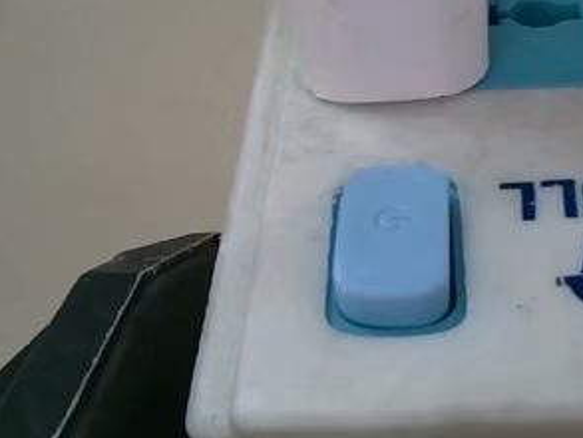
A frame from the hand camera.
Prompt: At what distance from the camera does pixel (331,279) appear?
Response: 7.3 centimeters

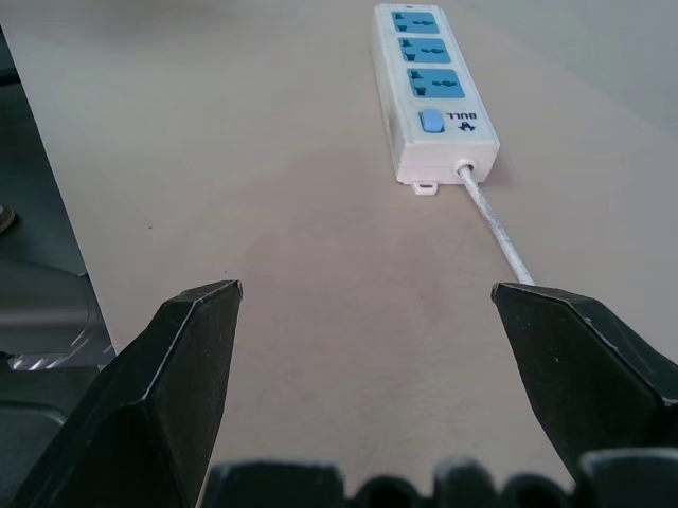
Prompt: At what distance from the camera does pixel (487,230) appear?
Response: 25.5 centimeters

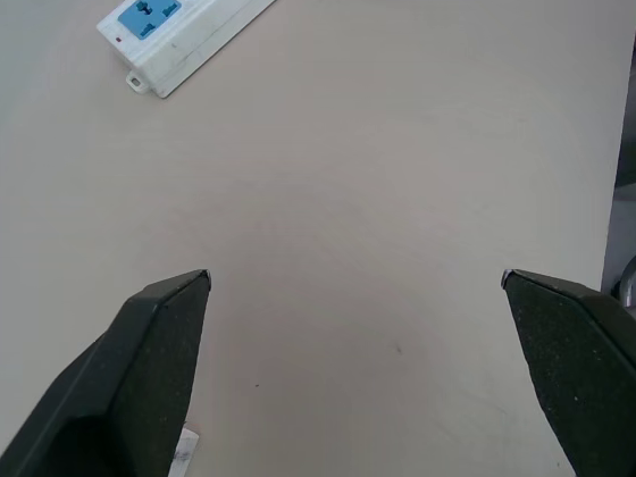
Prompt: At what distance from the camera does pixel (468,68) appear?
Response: 25.8 centimeters

